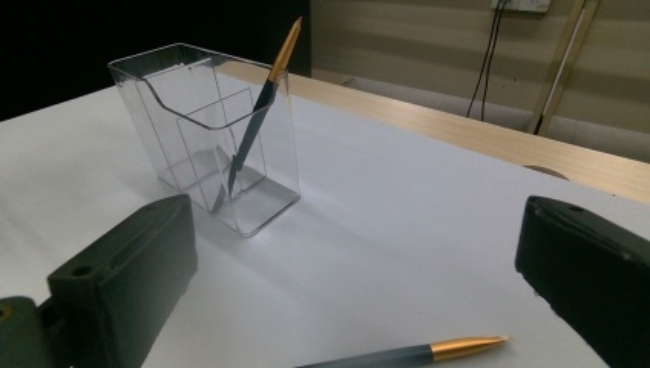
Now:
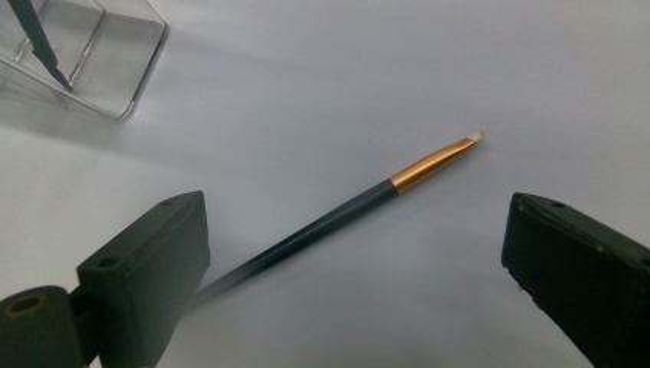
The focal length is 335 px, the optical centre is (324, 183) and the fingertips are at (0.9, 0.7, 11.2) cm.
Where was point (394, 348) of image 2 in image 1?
out of view
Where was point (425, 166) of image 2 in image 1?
[461, 344]
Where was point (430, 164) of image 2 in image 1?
[464, 345]
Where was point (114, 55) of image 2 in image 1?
[258, 200]
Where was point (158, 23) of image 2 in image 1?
[295, 193]
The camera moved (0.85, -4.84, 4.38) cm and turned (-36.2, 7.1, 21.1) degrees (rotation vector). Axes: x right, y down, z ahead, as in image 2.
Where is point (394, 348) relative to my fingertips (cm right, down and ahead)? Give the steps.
Same point in image 1: out of view, so can't triangulate
Depth by eye ≈ 12.4 cm
Right of the camera = (x - centre x) * depth / focal length = (394 - 324) * 12.4 / 335 = 2.6 cm
Down from the camera = (y - centre y) * depth / focal length = (348 - 183) * 12.4 / 335 = 6.1 cm
Offset = (right, down, depth) - fingertips = (2.6, 6.1, 12.4) - (0.9, 0.7, 11.2) = (1.7, 5.4, 1.2) cm
Between the fingers? no
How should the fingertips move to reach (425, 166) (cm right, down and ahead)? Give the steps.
Same point in image 1: (461, 344)
Lens distortion: small
With the camera's turn undone = (461, 344) rotated by (36.2, -7.1, -21.1) degrees = (416, 76)
Disparity in y = 76 - 166 = -90 px
Pixels from centre = 76 - 183 = -107 px
Depth = (focal length * move down - pixels from centre * move ahead) / disparity = (335 * (-4.84) - (-107) * 4.38) / (-90) = (-1621.4 - (-468.66)) / (-90) = -1152.74 / (-90) = 12.8 cm
Right of the camera = (x - centre x) * depth / focal length = (425 - 324) * 12.8 / 335 = 3.9 cm
Down from the camera = (y - centre y) * depth / focal length = (166 - 183) * 12.8 / 335 = -0.6 cm
Offset = (right, down, depth) - fingertips = (3.9, -0.6, 12.8) - (0.9, 0.7, 11.2) = (3.0, -1.3, 1.6) cm
Between the fingers? no
